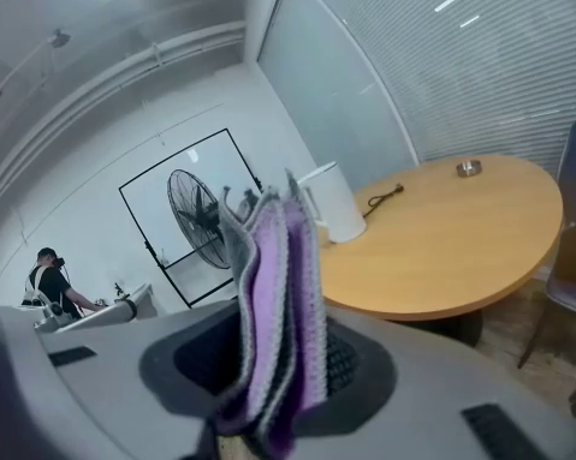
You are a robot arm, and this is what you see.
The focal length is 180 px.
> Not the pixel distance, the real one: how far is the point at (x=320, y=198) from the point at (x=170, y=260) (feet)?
around 5.2 ft
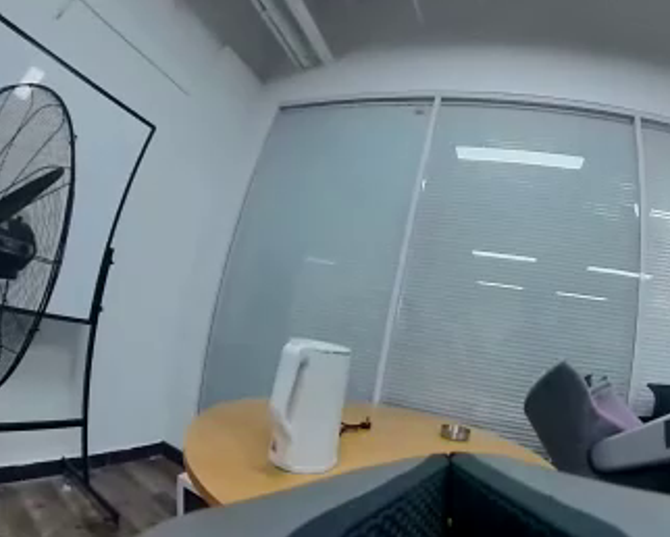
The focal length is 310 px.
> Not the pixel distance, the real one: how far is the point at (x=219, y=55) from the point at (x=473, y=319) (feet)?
around 7.3 ft
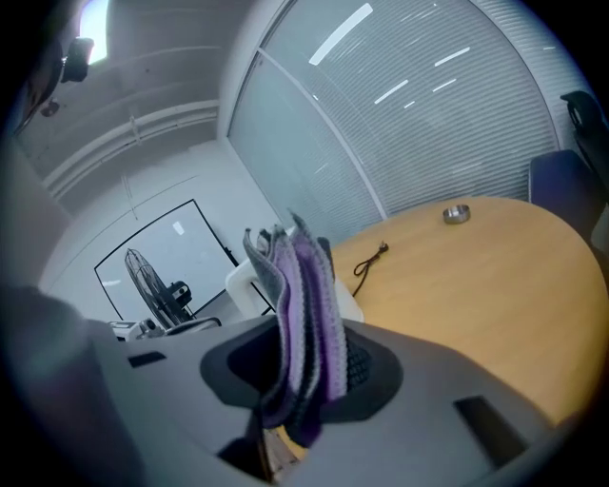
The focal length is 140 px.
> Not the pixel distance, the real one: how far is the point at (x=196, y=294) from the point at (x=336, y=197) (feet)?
around 4.7 ft
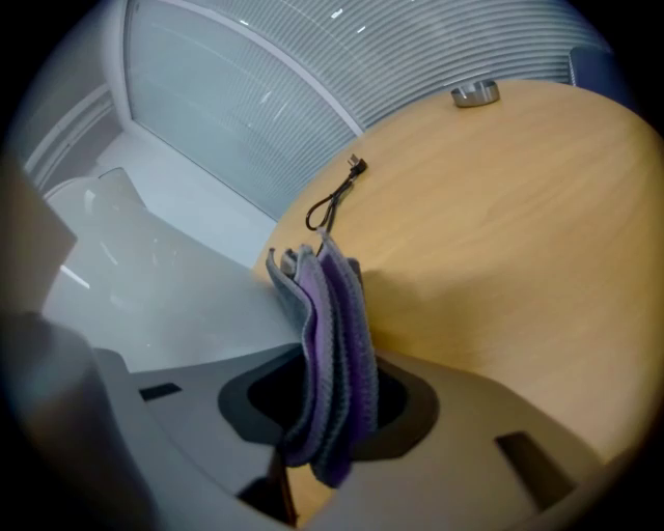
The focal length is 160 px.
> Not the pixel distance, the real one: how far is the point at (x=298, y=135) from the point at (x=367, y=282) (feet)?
around 2.7 ft
